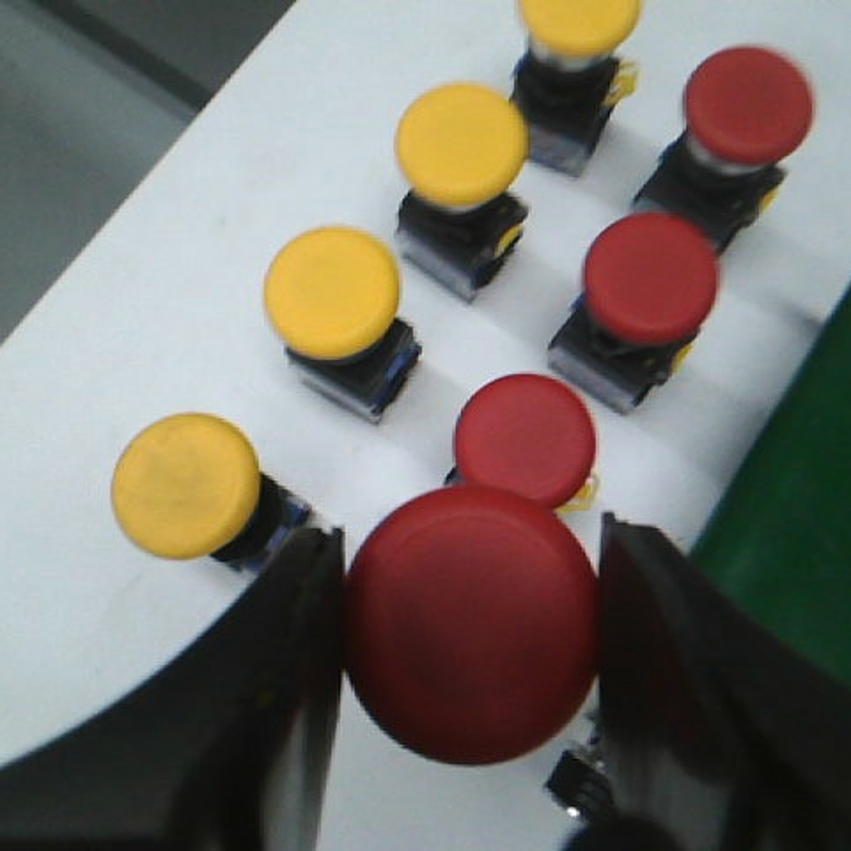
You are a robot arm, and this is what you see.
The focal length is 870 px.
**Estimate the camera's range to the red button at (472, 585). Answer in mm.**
123

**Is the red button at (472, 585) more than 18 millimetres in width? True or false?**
true

